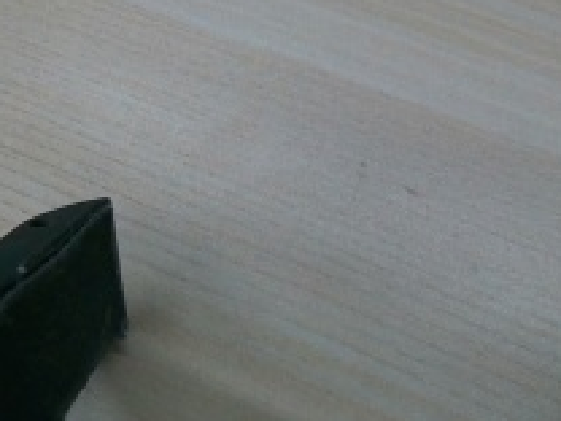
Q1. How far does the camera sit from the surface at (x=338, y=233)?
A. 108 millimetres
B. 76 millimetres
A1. A

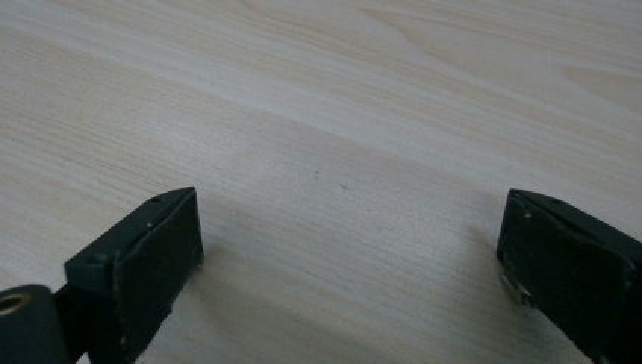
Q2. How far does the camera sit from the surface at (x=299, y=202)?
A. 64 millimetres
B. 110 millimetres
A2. B

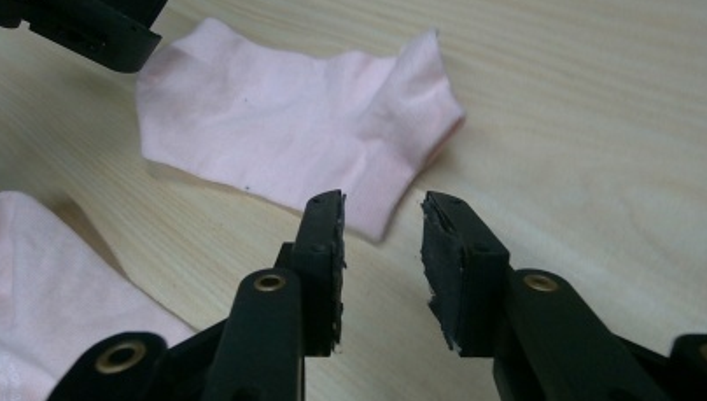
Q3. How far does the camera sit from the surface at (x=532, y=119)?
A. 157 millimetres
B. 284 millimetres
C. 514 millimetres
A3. A

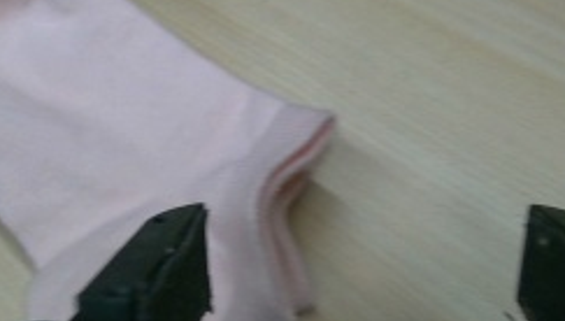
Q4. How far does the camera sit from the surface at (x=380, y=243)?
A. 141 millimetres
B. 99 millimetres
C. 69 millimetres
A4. A

